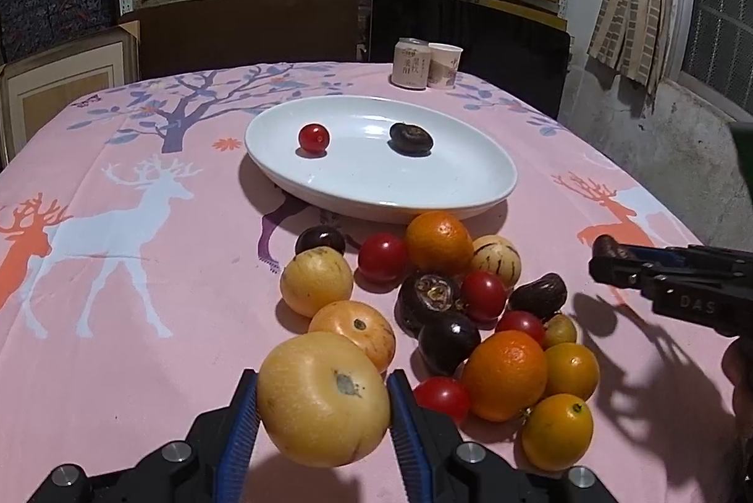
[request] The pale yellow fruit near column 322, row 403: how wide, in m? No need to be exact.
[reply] 0.04 m
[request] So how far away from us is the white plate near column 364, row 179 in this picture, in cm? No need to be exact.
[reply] 33 cm
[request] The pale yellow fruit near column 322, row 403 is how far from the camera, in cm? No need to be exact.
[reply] 10 cm
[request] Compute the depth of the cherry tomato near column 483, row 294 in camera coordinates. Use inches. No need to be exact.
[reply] 8 in
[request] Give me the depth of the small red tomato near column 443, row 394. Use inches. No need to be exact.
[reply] 6 in
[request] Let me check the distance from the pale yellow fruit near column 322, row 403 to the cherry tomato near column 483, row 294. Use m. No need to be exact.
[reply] 0.15 m
